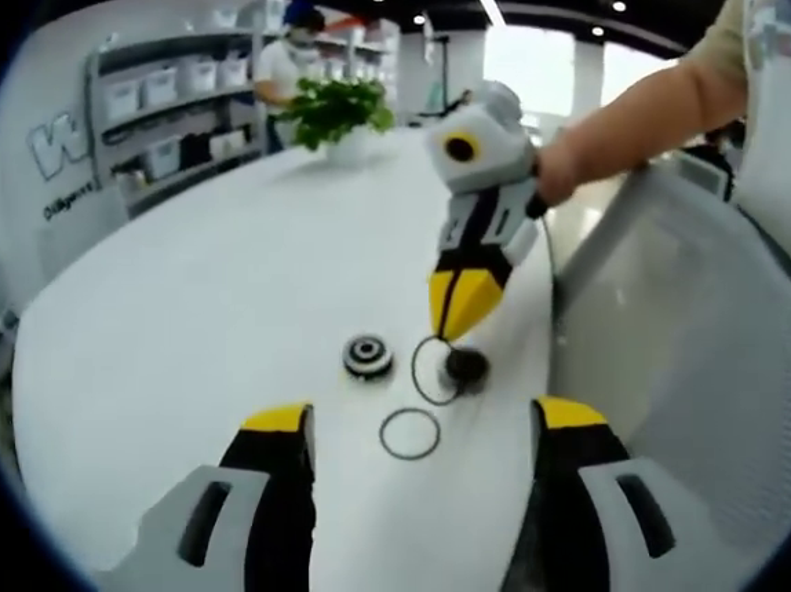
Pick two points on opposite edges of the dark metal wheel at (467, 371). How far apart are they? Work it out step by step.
Actual size ≈ 3.7 cm
Edge pixels: (441, 368), (488, 374)
Size in the image = √((488 - 441)² + (374 - 368)²) = 47 px
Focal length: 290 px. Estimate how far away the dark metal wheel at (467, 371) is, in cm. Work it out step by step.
Distance from the camera = focal length · actual size / size in the image = 290 · 3.7 / 47 = 22.8 cm
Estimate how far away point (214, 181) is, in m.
0.90
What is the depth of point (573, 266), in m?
0.33
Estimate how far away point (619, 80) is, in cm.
315.5
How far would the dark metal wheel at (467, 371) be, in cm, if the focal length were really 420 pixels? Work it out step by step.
Distance from the camera = focal length · actual size / size in the image = 420 · 3.7 / 47 = 33.1 cm
